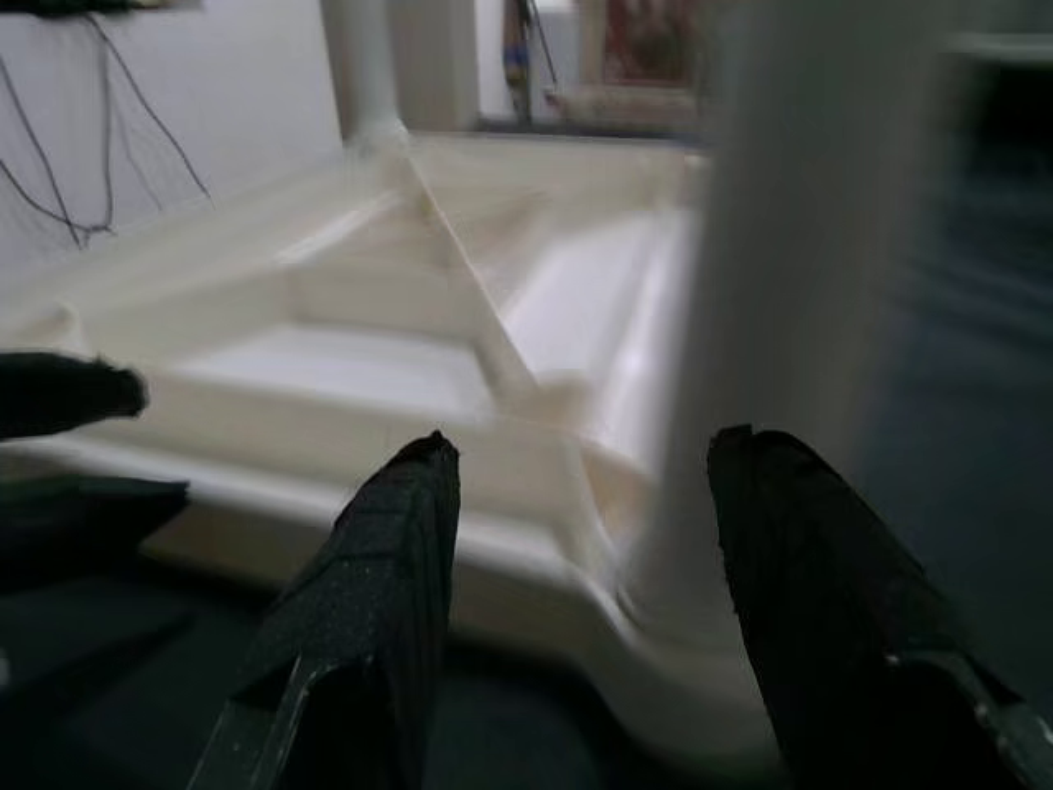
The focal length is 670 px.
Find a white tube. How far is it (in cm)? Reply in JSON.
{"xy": [834, 78], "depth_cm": 9.6}
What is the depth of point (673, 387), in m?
0.12
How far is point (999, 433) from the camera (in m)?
0.24
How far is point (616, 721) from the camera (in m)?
0.15
